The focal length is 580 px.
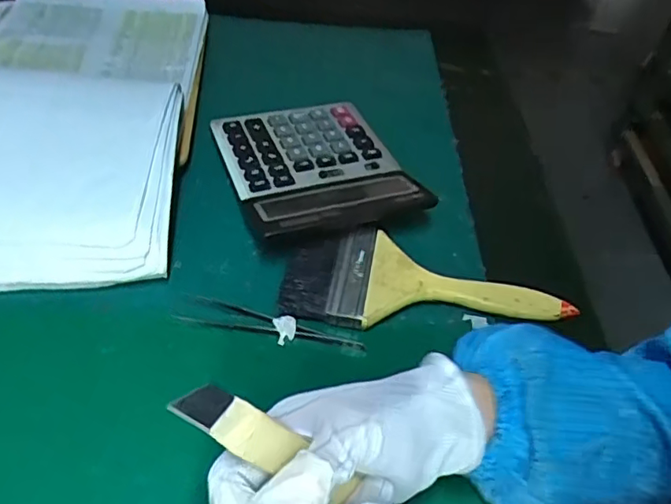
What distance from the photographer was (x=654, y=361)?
36.2 cm

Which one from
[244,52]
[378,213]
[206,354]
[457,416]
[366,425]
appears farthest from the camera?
[244,52]

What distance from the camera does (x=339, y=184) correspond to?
19.08 inches

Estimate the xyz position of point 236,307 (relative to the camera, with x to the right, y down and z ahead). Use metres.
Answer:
(-0.069, 0.039, 0.404)

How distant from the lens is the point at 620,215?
1428 millimetres

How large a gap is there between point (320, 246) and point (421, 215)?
89 millimetres

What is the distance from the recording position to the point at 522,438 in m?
0.301

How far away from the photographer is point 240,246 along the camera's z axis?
453 mm

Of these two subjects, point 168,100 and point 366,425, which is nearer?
point 366,425

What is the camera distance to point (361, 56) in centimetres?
77.1

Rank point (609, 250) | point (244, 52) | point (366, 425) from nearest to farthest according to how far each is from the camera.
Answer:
point (366, 425), point (244, 52), point (609, 250)

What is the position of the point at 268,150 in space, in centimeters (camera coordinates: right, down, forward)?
(-5.9, -9.1, 51.4)

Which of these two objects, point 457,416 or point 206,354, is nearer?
point 457,416

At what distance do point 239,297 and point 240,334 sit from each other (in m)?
0.032

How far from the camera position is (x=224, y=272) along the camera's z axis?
0.431 m

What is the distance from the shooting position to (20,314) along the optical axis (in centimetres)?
40.2

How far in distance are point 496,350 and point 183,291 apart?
22.2 centimetres

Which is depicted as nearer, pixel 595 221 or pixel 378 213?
pixel 378 213

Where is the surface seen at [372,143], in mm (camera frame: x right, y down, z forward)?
(35, -100, 533)

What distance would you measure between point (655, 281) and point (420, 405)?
4.234 ft

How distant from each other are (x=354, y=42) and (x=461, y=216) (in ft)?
1.223

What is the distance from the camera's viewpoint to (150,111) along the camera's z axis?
47.2 centimetres

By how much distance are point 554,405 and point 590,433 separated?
24mm
